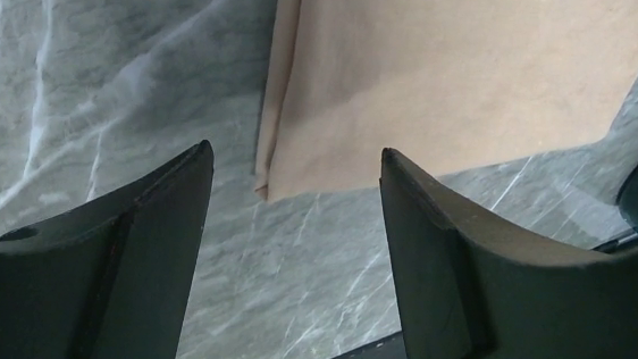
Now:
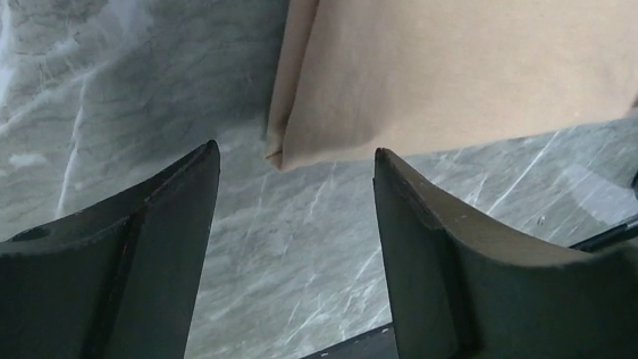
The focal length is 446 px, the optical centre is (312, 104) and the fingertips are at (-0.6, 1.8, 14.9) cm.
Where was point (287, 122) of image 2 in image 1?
[272, 155]
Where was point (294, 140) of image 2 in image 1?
[281, 168]
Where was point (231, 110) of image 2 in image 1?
[223, 151]
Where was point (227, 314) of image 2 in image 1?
[227, 329]
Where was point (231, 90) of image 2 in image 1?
[222, 135]
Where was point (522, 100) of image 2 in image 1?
[486, 133]
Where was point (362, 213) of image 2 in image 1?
[348, 235]
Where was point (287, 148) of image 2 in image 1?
[273, 180]
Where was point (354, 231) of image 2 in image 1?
[342, 251]
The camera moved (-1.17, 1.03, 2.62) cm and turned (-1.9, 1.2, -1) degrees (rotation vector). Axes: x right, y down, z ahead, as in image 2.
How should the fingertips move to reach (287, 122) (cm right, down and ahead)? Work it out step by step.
In image 1: (272, 155)
Lens distortion: small
With the camera's turn undone = (272, 155) rotated by (1.9, -1.2, 1) degrees = (262, 139)
Disparity in x = 262 - 287 = -25 px
Pixels from centre = 262 - 312 = -50 px
Depth = (focal length * move right - pixels from centre * move ahead) / disparity = (446 * (-1.17) - (-50) * 2.62) / (-25) = (-521.82 - (-131)) / (-25) = -390.82 / (-25) = 15.6 cm
Right of the camera = (x - centre x) * depth / focal length = (287 - 312) * 15.6 / 446 = -0.9 cm
Down from the camera = (y - centre y) * depth / focal length = (122 - 104) * 15.6 / 446 = 0.6 cm
Offset = (right, down, depth) - fingertips = (-0.9, 0.6, 15.6) - (-0.6, 1.8, 14.9) = (-0.3, -1.2, 0.7) cm
Between the fingers? maybe
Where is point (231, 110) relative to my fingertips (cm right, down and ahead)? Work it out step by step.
In image 1: (223, 151)
Lens distortion: small
With the camera's turn undone = (223, 151) rotated by (1.9, -1.2, 1) degrees = (213, 135)
Disparity in y = 135 - 110 = 25 px
Pixels from centre = 135 - 104 = 31 px
Depth = (focal length * move down - pixels from centre * move ahead) / disparity = (446 * 1.03 - 31 * 2.62) / 25 = (459.38 - 81.22) / 25 = 378.16 / 25 = 15.1 cm
Right of the camera = (x - centre x) * depth / focal length = (231 - 312) * 15.1 / 446 = -2.7 cm
Down from the camera = (y - centre y) * depth / focal length = (110 - 104) * 15.1 / 446 = 0.2 cm
Offset = (right, down, depth) - fingertips = (-2.7, 0.2, 15.1) - (-0.6, 1.8, 14.9) = (-2.1, -1.6, 0.2) cm
Between the fingers? maybe
